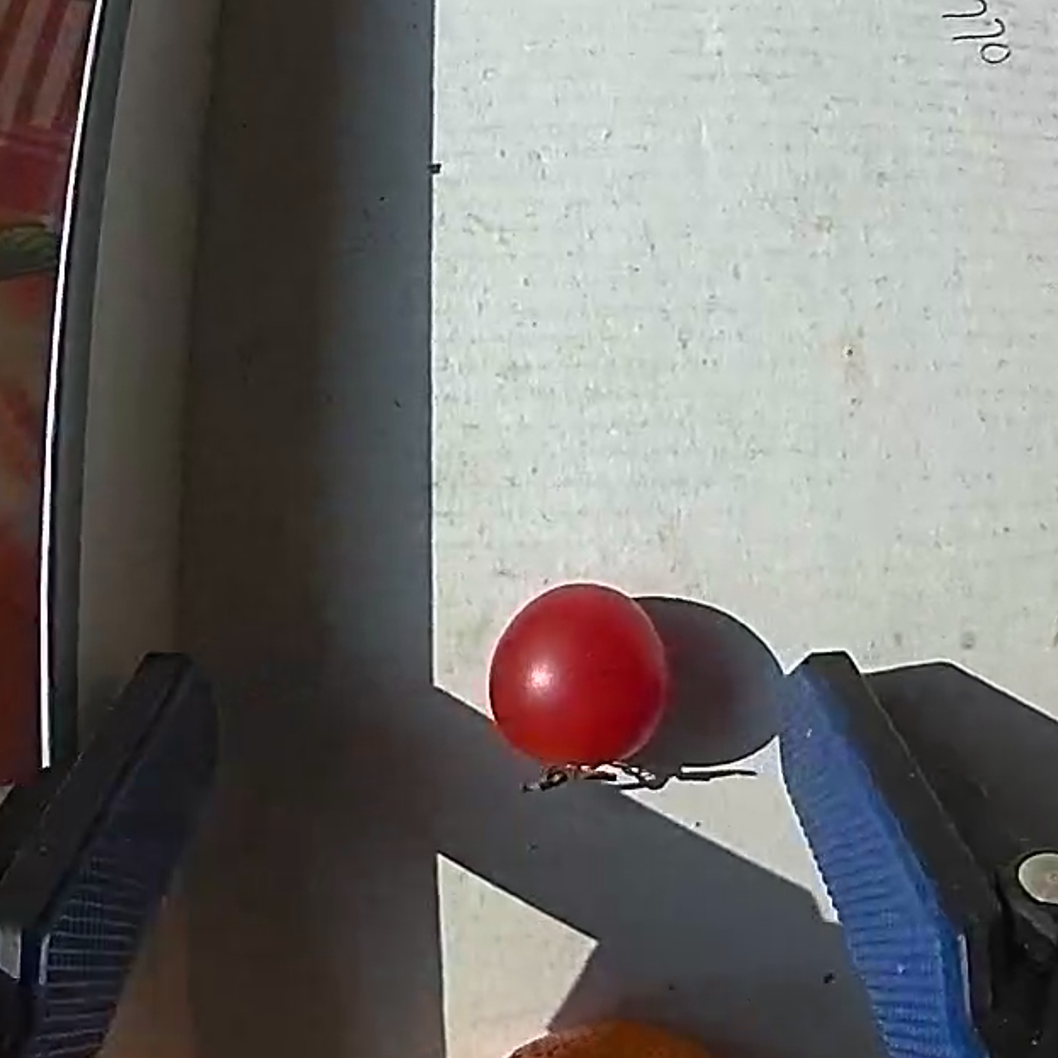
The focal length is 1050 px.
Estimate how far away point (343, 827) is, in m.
0.130
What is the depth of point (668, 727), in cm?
13.0
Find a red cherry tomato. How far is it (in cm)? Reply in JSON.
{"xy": [574, 681], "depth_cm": 11.3}
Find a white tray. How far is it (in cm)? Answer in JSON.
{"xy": [547, 191], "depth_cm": 14.4}
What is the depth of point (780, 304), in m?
0.139
